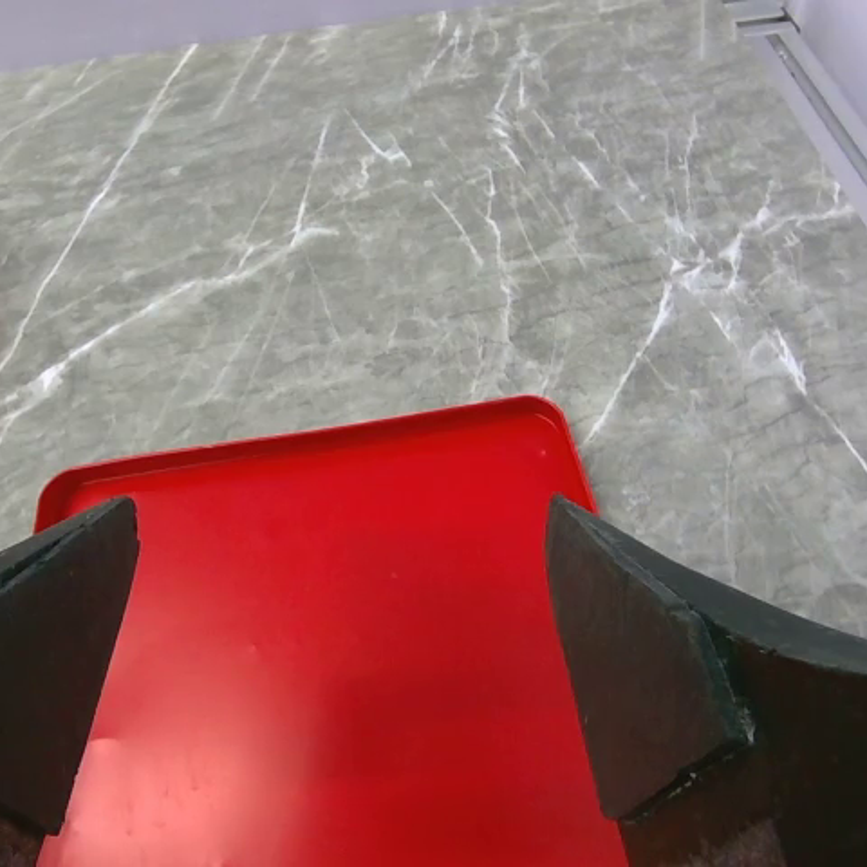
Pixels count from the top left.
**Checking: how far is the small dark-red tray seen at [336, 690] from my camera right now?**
22.4 centimetres

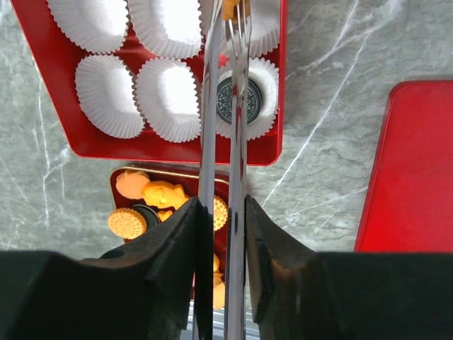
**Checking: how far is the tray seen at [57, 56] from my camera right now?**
24.0 centimetres

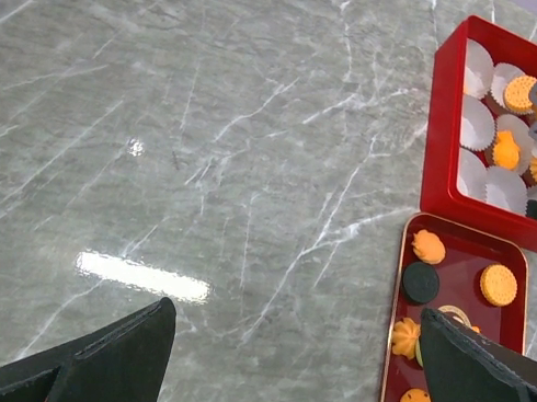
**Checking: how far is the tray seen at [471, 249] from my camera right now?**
50.5 centimetres

